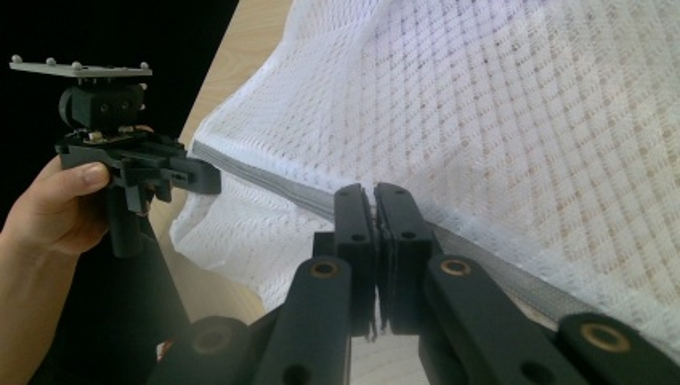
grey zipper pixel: (265,182)
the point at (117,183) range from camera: 9.5 inches
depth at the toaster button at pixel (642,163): No toaster button visible
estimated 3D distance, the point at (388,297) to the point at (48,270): 13.3 inches
